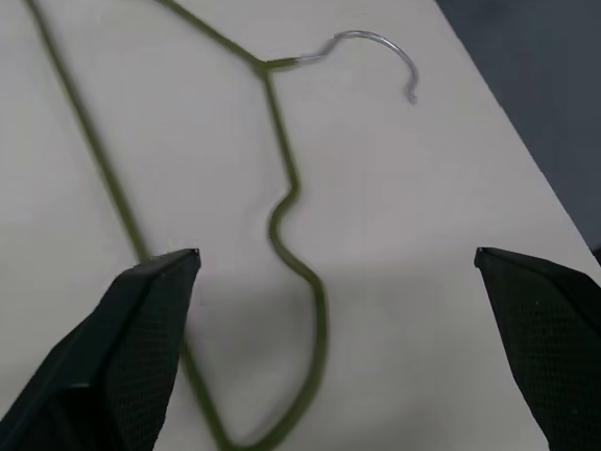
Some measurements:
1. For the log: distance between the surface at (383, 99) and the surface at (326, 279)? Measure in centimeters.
9.8
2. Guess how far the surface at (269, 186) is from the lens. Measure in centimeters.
15.3
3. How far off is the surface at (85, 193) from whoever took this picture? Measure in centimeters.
13.3
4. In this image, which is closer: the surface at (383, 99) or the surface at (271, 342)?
surface at (271, 342)
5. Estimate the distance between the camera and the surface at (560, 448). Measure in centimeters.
7.1
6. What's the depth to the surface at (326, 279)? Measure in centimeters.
13.9
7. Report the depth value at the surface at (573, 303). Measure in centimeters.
6.9
